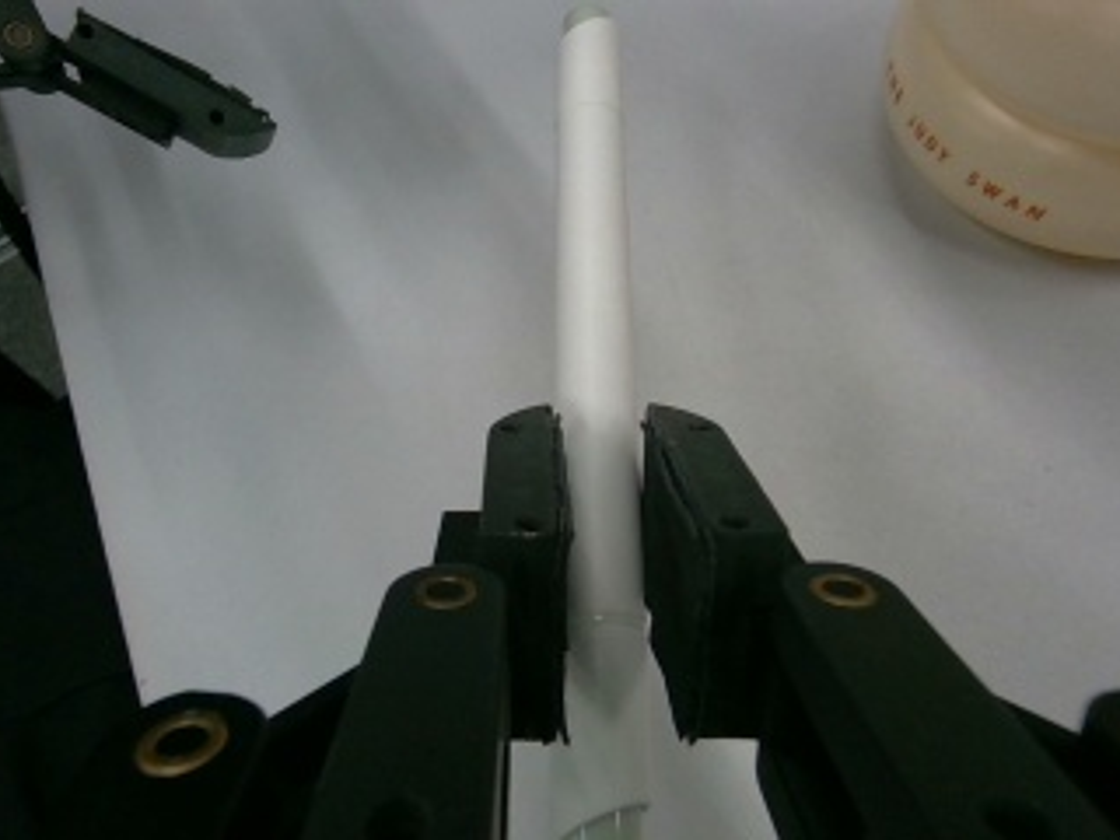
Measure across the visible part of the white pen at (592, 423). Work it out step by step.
Actual size: about 1.0 cm
Endpoints: (558, 423), (638, 423)
Size in the image = 638 - 558 = 80 px
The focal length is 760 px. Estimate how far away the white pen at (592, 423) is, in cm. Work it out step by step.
Distance = focal length * actual size / size in the image = 760 * 1.0 / 80 = 9.5 cm
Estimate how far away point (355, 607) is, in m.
0.181
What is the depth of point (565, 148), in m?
0.118
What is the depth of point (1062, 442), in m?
0.161
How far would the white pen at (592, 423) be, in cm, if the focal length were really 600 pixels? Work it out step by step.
Distance = focal length * actual size / size in the image = 600 * 1.0 / 80 = 7.5 cm
